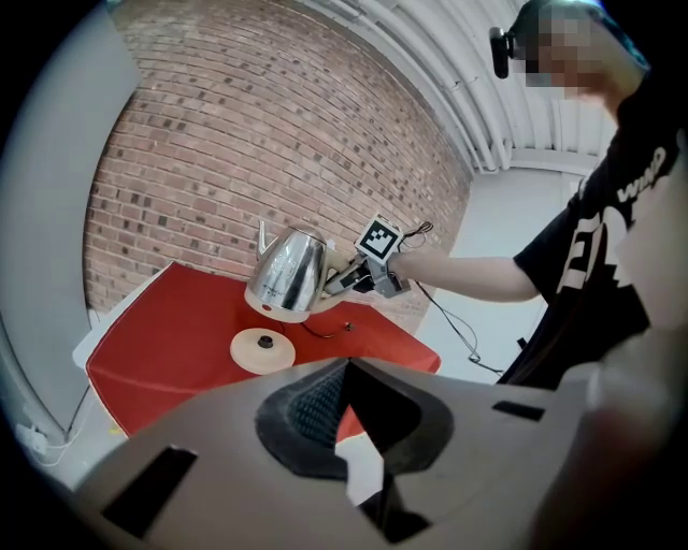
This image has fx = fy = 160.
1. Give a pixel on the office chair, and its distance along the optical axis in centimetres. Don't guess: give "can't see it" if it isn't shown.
can't see it
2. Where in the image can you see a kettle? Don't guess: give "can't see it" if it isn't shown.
<286, 275>
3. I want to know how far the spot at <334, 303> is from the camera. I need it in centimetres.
About 36.7cm.
